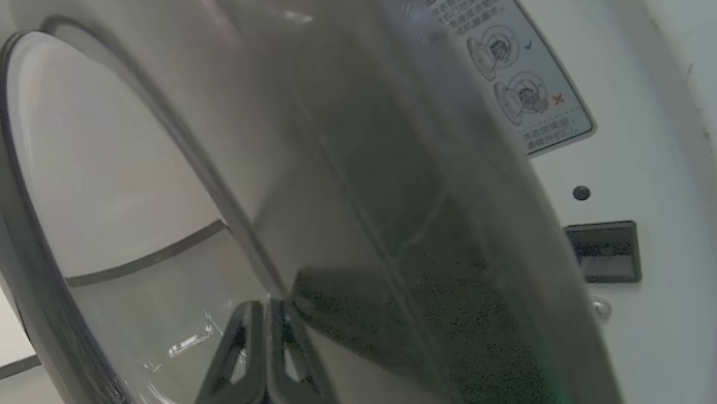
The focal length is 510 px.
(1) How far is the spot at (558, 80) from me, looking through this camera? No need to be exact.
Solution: 0.14 m
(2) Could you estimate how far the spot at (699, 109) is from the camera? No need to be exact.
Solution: 0.12 m
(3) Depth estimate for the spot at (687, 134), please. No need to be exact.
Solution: 0.13 m
